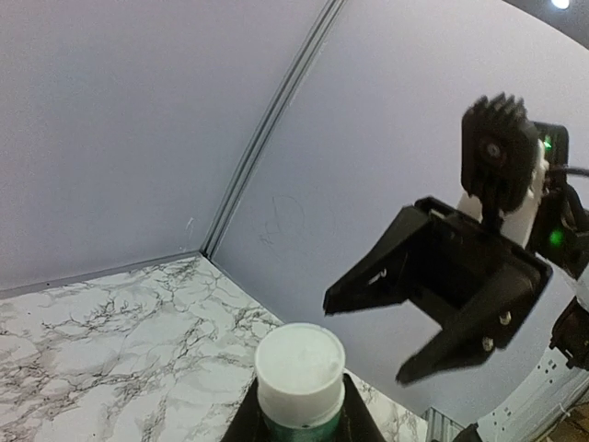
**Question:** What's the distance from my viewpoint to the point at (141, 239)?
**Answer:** 24.2 inches.

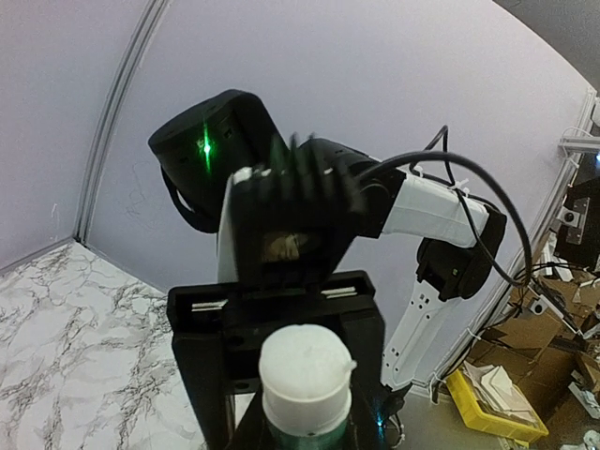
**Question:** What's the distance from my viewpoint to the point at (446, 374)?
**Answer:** 28.3 inches.

